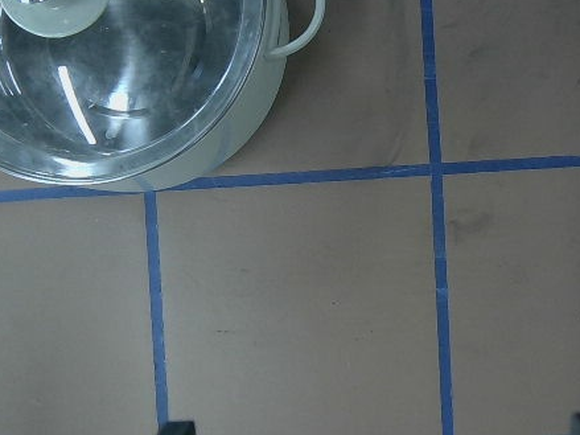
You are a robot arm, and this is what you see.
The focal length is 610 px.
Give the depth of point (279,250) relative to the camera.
I'd say 52.2 centimetres.
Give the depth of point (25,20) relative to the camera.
I'd say 35.4 centimetres.
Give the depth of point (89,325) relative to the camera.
I'd say 54.0 centimetres.
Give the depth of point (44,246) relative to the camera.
I'd say 54.0 centimetres.
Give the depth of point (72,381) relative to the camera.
I'd say 54.5 centimetres.
